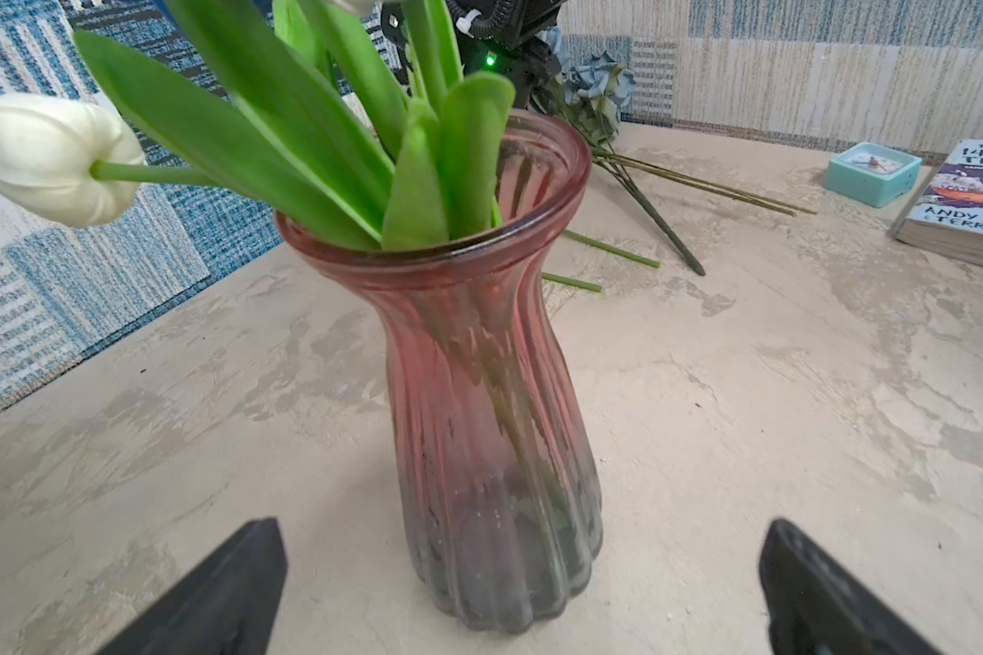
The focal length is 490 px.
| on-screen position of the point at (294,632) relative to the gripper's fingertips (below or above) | Below |
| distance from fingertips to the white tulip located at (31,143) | 15.3 centimeters |
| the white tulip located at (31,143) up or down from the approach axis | Up |
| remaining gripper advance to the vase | 7.5 centimeters |
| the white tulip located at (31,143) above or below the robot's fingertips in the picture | Above |
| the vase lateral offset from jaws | Left 0.6 centimeters |
